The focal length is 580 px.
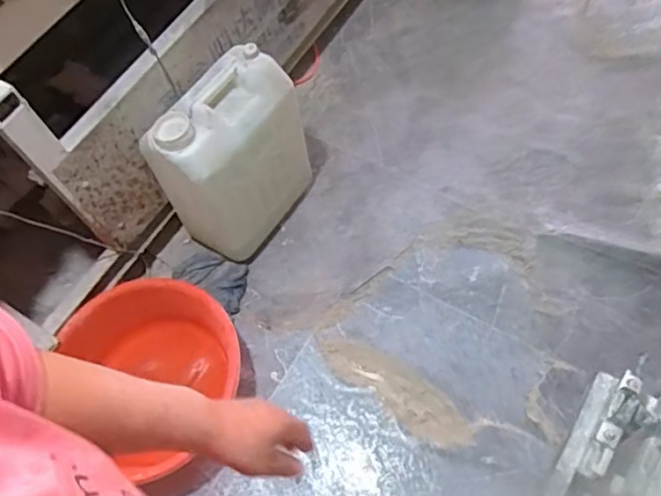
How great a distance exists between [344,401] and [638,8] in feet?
5.13

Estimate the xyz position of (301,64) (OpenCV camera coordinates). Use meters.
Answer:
(-0.090, -0.581, 1.841)

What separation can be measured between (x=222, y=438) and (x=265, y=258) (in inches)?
41.50

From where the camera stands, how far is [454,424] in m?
1.25

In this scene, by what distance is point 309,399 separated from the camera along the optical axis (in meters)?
1.32

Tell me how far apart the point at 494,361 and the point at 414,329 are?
195 millimetres

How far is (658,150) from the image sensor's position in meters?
1.56

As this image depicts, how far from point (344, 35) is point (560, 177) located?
0.84 meters

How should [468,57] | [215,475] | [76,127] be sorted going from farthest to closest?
[468,57]
[215,475]
[76,127]

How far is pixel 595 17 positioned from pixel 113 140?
153.9 centimetres

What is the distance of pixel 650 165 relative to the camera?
154.1 cm

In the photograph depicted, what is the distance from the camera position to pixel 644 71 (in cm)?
171.3

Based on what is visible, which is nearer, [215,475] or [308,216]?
[215,475]

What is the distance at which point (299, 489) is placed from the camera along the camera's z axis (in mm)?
1238

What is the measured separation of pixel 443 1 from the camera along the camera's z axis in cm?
193.9

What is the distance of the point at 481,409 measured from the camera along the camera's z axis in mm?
1289

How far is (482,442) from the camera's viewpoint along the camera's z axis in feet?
4.08

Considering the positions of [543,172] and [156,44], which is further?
[543,172]

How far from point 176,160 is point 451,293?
28.32 inches

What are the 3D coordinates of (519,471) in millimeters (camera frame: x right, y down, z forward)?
(393, 464, 1212)

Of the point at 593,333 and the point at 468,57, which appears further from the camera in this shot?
the point at 468,57

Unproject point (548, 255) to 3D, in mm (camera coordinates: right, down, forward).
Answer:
(541, 18, 1442)

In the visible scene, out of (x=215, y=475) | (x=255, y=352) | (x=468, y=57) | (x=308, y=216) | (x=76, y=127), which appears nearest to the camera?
(x=76, y=127)
